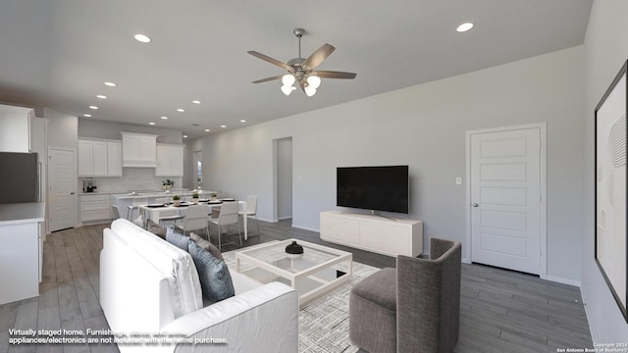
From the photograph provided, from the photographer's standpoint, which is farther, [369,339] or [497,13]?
[497,13]

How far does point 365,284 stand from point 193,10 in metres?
2.79

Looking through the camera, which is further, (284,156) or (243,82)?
(284,156)

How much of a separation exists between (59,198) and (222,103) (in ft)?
14.5

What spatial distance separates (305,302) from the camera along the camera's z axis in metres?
2.59

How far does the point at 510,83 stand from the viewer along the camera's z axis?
3.42 metres

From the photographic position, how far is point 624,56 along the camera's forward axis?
4.15 feet

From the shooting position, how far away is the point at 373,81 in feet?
13.4

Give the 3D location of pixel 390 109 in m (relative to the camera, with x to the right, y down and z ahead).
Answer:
(1.36, -1.20, 4.61)

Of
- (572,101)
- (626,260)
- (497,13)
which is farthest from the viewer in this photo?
(572,101)

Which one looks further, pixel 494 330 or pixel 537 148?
pixel 537 148

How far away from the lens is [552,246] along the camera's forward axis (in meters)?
3.17

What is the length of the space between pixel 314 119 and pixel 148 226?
4197 mm

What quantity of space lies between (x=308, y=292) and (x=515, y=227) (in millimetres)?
2872

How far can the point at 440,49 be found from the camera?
9.93 ft

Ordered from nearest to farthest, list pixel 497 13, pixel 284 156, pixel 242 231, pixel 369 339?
1. pixel 369 339
2. pixel 497 13
3. pixel 242 231
4. pixel 284 156

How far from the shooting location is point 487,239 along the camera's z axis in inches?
143

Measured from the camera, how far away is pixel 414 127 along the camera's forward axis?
4.31 meters

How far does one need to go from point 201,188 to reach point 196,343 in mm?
9514

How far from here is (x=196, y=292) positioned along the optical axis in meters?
1.42

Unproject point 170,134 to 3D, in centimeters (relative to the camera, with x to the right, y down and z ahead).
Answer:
(-475, -138, 852)

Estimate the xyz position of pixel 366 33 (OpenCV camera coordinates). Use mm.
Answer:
(545, -1482, 2676)

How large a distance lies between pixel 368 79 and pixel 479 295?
318 cm
